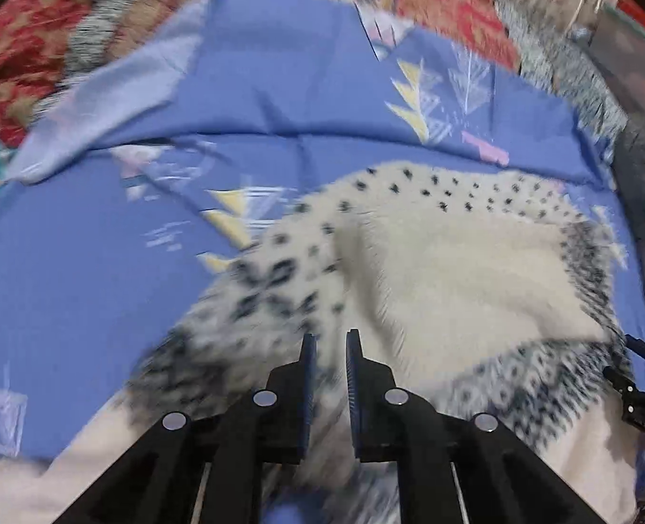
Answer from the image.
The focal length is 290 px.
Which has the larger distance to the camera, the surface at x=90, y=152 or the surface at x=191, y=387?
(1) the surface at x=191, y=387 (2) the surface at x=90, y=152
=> 2
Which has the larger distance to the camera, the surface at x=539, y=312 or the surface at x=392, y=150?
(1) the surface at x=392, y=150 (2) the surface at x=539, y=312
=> 1
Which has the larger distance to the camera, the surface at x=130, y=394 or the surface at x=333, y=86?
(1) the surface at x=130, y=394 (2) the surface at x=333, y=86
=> 2
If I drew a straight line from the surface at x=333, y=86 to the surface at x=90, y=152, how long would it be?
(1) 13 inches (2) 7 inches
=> 1
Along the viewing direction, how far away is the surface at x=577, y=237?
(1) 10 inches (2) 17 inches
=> 1
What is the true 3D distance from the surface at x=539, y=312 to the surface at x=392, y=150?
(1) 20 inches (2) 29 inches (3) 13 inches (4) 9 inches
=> 4
